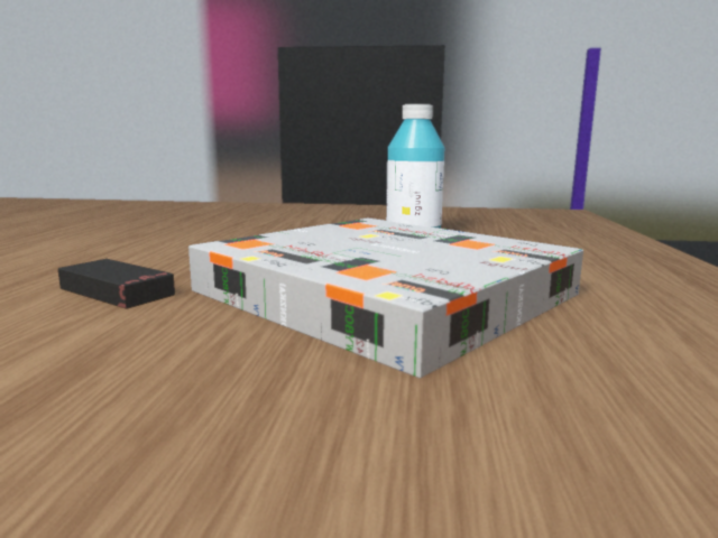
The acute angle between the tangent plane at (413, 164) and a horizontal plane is 89 degrees.
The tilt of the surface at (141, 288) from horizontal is 89 degrees.
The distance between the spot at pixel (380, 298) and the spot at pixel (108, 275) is 20 cm.
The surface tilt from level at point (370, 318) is 90 degrees.
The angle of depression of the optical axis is 14 degrees.
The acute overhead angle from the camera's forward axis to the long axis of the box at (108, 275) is 57 degrees.
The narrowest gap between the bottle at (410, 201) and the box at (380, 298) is 7 cm.
